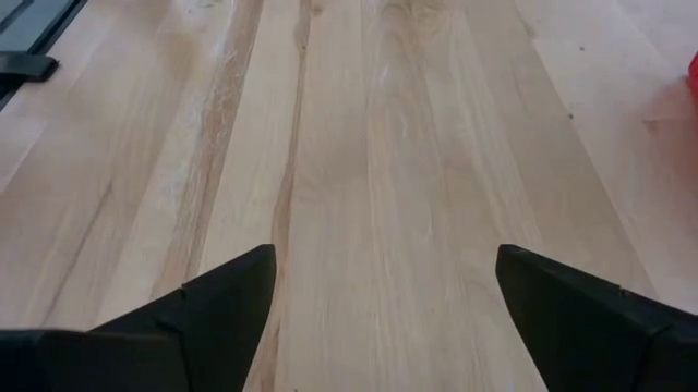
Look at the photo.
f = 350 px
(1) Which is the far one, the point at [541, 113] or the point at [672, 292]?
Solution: point at [541, 113]
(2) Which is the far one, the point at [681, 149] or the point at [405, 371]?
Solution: point at [681, 149]
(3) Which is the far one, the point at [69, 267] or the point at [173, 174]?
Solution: point at [173, 174]
